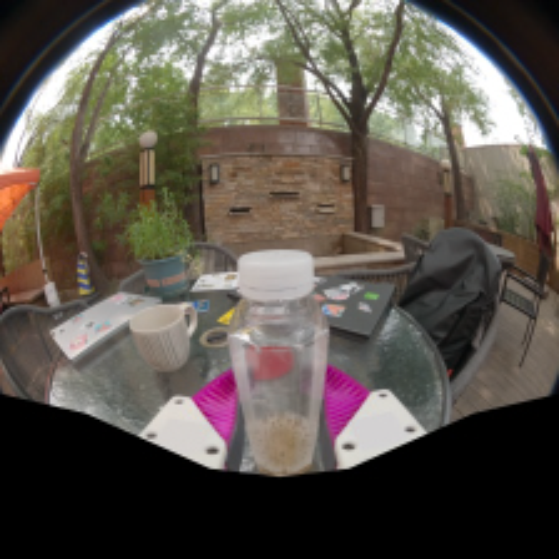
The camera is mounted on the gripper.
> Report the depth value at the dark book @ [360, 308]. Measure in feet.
I'd say 1.4 ft.
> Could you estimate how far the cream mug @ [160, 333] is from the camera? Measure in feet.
0.8 ft, roughly.
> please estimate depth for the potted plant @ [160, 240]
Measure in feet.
Maybe 1.8 ft.
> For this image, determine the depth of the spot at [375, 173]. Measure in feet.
It's about 12.4 ft away.
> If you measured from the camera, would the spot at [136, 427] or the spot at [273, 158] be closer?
That's the spot at [136, 427].
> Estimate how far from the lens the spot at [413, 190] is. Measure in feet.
The depth is 13.4 ft.
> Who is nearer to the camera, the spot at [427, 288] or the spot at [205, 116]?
Pretty sure it's the spot at [427, 288].
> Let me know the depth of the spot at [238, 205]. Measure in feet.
I'd estimate 10.7 ft.
